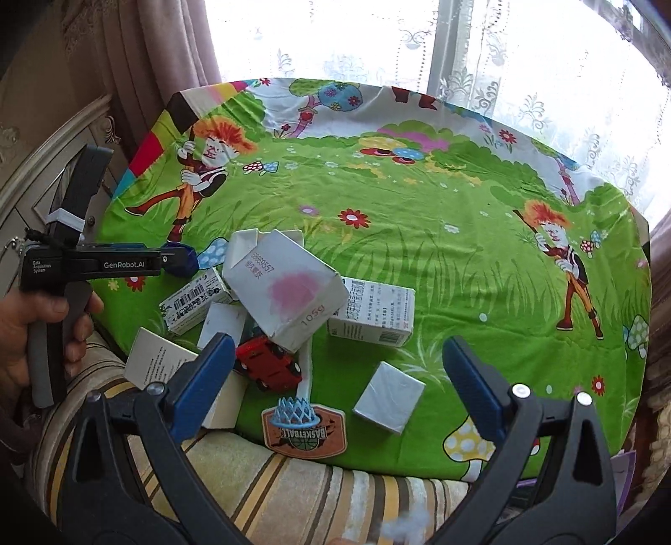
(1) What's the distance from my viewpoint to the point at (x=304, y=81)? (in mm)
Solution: about 503 millimetres
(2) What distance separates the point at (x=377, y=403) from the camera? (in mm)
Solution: about 162 millimetres
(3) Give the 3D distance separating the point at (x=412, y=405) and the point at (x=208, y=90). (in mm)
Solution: about 561 millimetres
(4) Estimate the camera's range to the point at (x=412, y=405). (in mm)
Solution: about 160 millimetres
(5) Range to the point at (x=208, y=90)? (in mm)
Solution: about 364 millimetres
